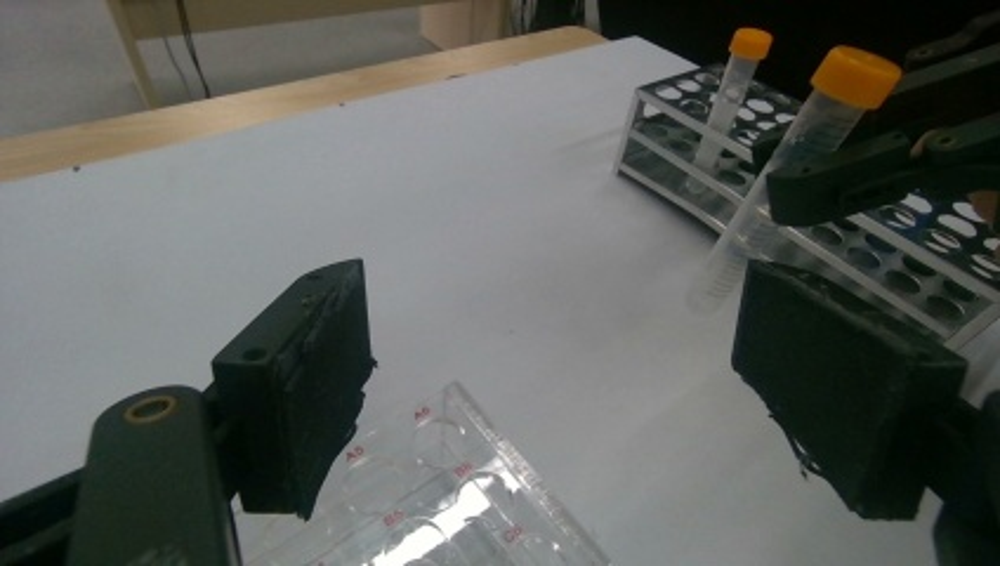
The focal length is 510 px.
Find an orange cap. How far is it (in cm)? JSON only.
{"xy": [854, 76], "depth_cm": 15.0}
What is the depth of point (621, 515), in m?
0.226
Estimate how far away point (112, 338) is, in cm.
26.3
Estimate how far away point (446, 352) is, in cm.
27.8
